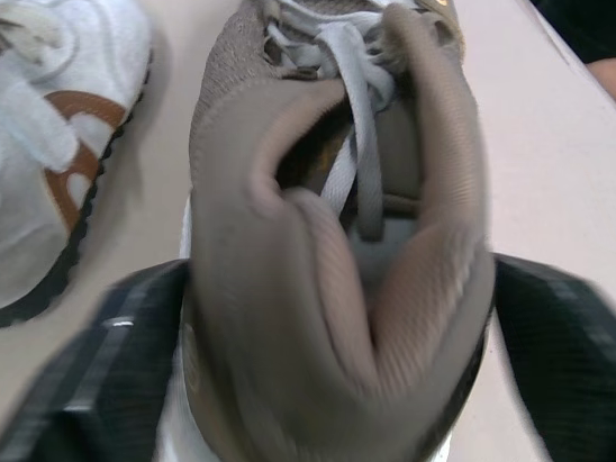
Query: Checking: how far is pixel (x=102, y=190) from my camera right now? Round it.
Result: 17 centimeters
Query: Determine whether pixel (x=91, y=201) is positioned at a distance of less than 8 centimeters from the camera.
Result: nope
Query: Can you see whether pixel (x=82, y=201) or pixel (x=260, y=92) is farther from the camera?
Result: pixel (x=82, y=201)
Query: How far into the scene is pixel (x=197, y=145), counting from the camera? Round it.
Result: 10 centimeters
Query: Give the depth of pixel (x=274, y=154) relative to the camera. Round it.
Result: 8 centimeters
